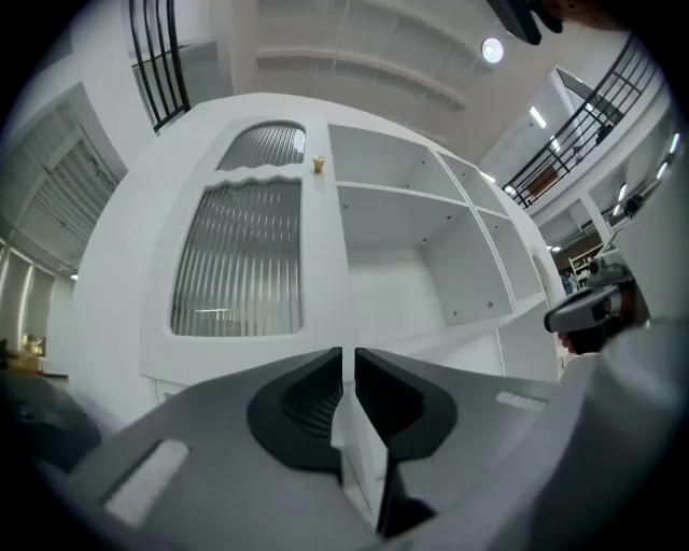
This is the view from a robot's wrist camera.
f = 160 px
depth of the white cabinet near (x=409, y=214)
about 15.5 inches
What is the distance between the camera and the spot at pixel (x=484, y=254)?
about 13.7 inches
Which lies at the greater depth: the spot at pixel (x=298, y=151) or the spot at pixel (x=235, y=185)?
the spot at pixel (x=298, y=151)
Which sits further from the lens, the spot at pixel (x=420, y=178) or the spot at pixel (x=420, y=207)?
the spot at pixel (x=420, y=178)
I'm trying to figure out if the spot at pixel (x=365, y=202) or the spot at pixel (x=427, y=142) is closer to the camera. Which?
the spot at pixel (x=365, y=202)
Estimate the true distance between the spot at pixel (x=298, y=151) and the white cabinet near (x=409, y=214).
about 12.0 inches
